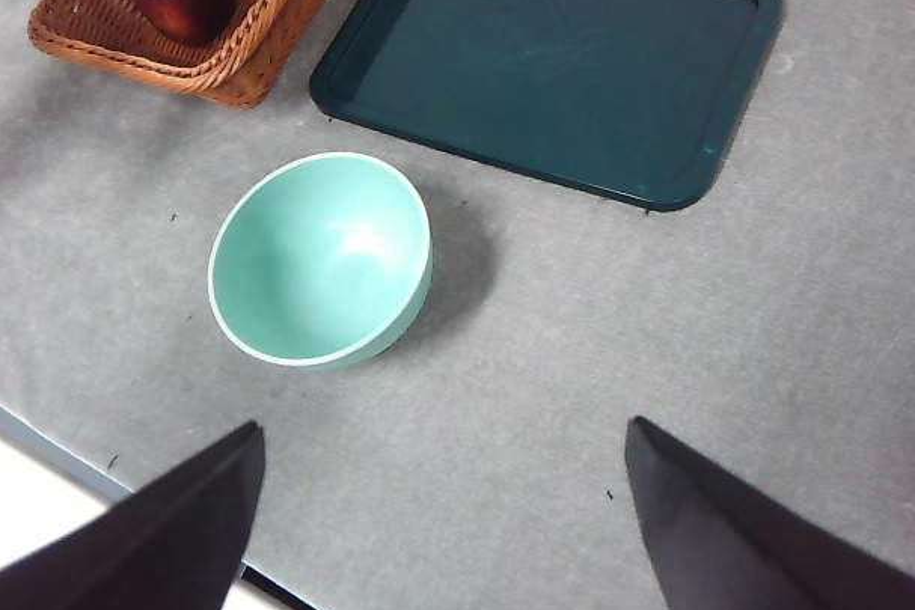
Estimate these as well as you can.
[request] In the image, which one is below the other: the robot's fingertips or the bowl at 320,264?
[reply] the robot's fingertips
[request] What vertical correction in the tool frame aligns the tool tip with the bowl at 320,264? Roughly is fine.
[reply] down: 0.06m
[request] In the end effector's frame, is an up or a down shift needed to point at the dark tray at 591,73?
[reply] up
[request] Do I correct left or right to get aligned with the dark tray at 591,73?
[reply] right
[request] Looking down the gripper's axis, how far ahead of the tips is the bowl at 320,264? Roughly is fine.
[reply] ~0.26m
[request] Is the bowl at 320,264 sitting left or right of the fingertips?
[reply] left
